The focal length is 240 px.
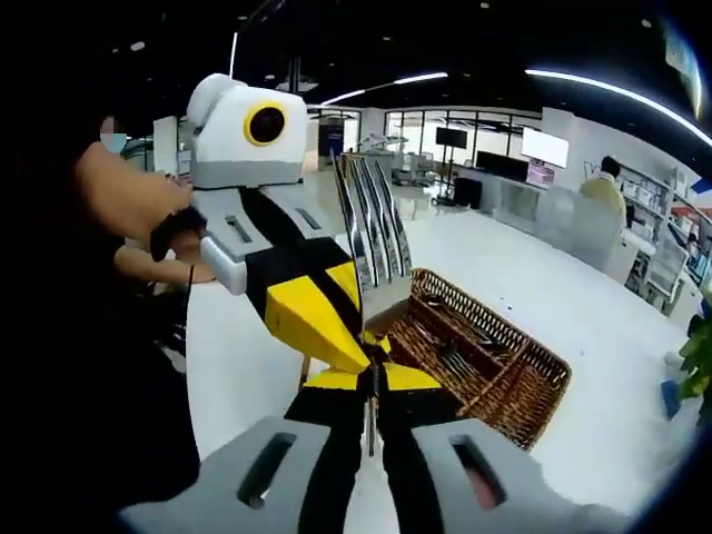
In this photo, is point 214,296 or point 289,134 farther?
point 214,296

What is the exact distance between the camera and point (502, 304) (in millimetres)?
448

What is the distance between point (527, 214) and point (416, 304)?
1.718 metres

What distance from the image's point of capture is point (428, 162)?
5545 mm

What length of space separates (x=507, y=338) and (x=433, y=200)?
449.9 centimetres

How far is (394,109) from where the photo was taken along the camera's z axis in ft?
18.498

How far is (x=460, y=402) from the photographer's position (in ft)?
0.715

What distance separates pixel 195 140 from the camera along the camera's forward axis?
96 mm

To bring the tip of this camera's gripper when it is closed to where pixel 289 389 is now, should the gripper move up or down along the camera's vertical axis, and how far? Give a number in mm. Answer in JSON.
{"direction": "down", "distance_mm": 120}

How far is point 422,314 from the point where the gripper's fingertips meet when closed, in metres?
0.273

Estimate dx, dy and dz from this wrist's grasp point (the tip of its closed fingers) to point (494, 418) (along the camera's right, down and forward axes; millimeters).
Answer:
(153, 153, 94)

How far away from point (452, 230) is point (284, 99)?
78.6 centimetres

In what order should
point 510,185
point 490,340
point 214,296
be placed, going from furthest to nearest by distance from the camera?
point 510,185 > point 214,296 > point 490,340

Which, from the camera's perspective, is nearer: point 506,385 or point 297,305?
point 297,305

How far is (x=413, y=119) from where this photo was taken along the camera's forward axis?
5.572 meters

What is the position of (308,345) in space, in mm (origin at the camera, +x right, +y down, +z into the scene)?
(-25, 36, 92)

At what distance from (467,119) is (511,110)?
3.811ft

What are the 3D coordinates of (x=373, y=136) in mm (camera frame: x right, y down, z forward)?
(109, -3167, 5452)

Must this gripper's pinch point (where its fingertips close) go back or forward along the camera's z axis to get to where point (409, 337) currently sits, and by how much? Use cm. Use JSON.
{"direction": "forward", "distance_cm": 23.4}

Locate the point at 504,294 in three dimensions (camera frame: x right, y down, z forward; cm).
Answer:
(31.7, 8.1, 48.2)

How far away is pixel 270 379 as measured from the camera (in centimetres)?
27.6

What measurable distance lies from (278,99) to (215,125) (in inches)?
1.59

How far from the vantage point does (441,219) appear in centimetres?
91.0

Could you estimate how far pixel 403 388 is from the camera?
81 mm

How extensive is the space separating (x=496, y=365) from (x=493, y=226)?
79.9 cm

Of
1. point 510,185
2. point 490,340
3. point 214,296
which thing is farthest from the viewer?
point 510,185

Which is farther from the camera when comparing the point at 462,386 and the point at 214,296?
the point at 214,296
